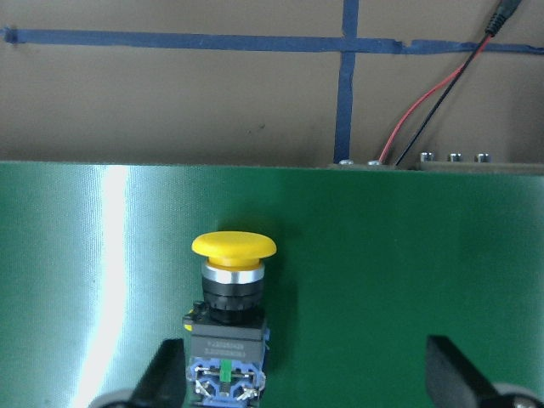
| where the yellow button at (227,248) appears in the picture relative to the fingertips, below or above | Above |
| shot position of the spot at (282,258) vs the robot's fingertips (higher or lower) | Higher |
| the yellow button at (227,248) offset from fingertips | Left 1.3 in, up 1.4 in, forward 1.0 in |
